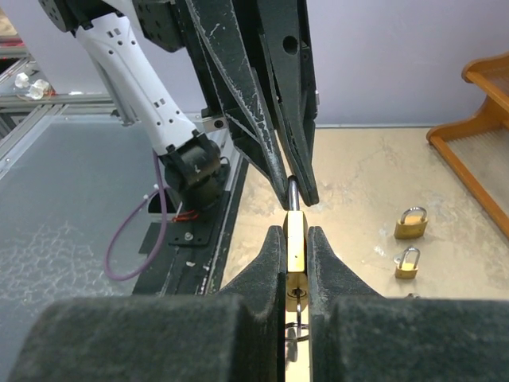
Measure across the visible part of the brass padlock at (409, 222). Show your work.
True size ≈ 4.9 cm
Endpoints: (396, 222), (427, 222)
Size in the image = 427 − 396 = 31 px
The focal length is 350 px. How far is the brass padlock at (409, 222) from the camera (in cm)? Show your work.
Distance = focal length × true size ÷ size in the image = 350 × 4.9 ÷ 31 = 55.3 cm
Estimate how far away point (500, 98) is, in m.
0.55
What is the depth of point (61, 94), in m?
1.01
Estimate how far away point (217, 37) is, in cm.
16.9
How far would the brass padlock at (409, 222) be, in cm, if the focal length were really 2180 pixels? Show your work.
Distance = focal length × true size ÷ size in the image = 2180 × 4.9 ÷ 31 = 344.6 cm
